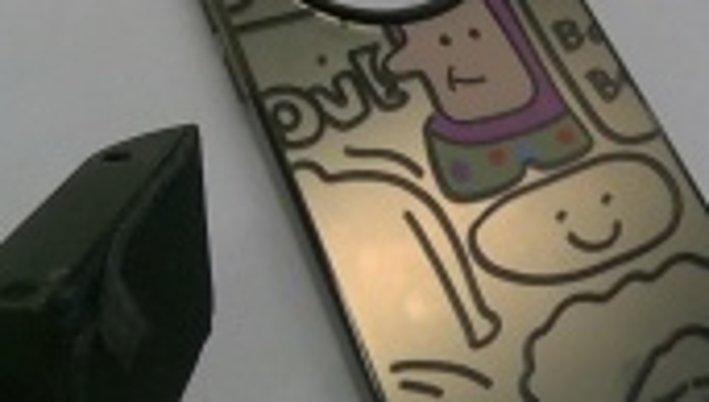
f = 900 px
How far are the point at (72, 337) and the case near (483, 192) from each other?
Close to 11.2 cm.
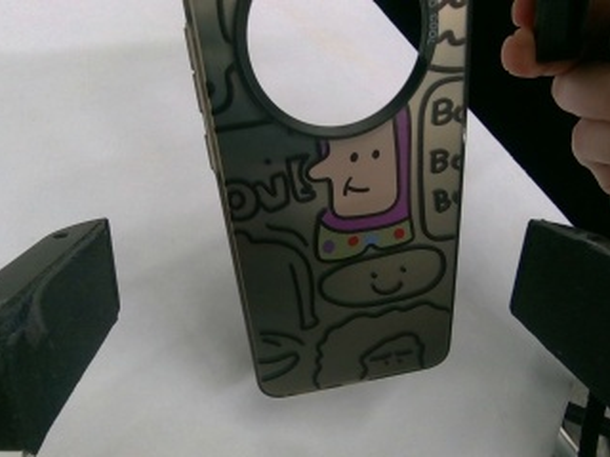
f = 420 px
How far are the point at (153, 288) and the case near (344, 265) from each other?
Close to 9.2 cm.
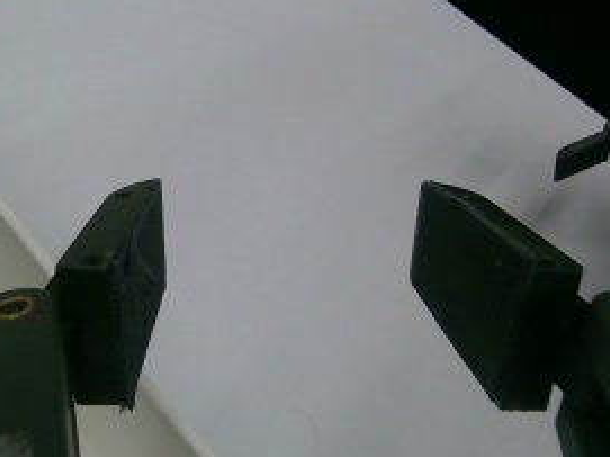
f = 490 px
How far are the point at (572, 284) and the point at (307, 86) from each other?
Close to 33.6 cm.
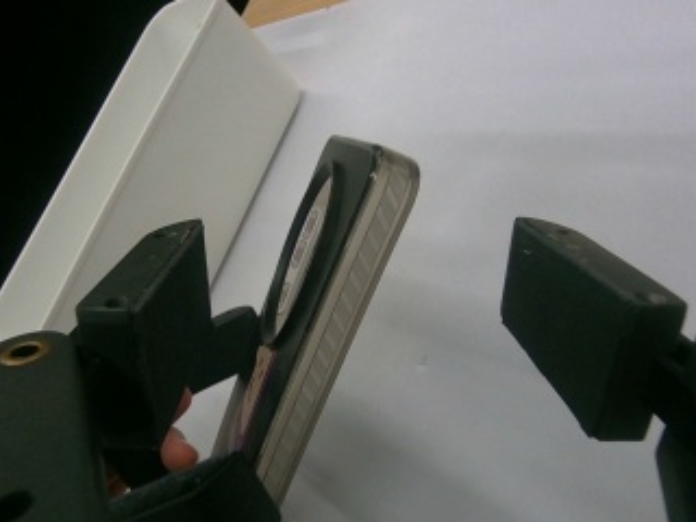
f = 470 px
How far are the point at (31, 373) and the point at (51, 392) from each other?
Close to 0.6 cm.
